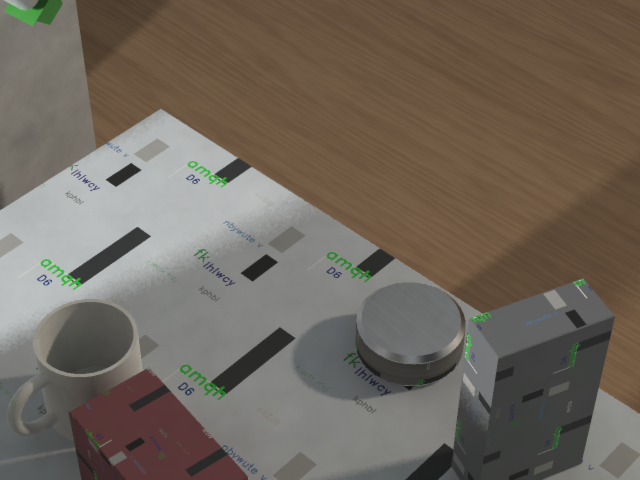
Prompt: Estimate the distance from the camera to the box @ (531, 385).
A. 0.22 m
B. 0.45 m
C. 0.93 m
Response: C.

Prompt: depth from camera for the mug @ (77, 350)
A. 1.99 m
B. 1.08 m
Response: B.

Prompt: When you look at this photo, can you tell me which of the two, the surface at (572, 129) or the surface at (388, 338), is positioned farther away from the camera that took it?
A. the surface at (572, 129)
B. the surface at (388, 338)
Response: A.

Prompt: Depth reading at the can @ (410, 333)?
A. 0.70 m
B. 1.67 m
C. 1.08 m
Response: C.

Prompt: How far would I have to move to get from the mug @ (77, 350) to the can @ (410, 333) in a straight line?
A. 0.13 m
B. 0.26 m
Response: B.

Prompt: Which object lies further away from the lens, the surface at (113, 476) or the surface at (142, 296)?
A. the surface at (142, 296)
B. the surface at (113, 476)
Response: A.

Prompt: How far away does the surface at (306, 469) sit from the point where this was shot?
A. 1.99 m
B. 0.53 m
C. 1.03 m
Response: C.

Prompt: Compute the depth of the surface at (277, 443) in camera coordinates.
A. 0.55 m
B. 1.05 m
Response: B.

